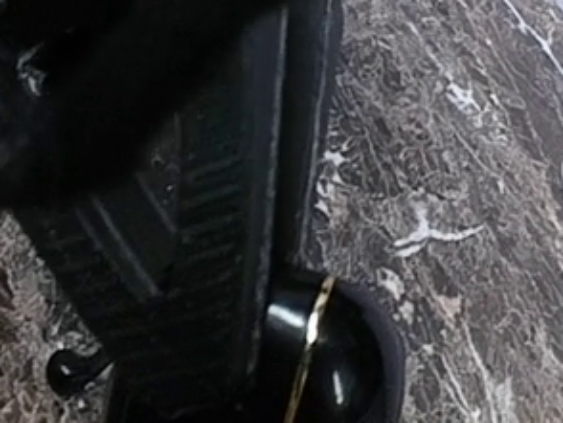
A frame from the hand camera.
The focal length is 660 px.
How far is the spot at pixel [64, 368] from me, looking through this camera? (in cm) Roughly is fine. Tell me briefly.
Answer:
The z-distance from the camera to the spot at pixel [64, 368] is 20 cm.
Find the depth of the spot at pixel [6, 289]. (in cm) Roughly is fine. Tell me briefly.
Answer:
Measured from the camera, the spot at pixel [6, 289] is 21 cm away.
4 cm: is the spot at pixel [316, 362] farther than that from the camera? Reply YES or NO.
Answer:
YES
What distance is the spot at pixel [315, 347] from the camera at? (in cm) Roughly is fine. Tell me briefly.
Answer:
Looking through the camera, the spot at pixel [315, 347] is about 9 cm away.
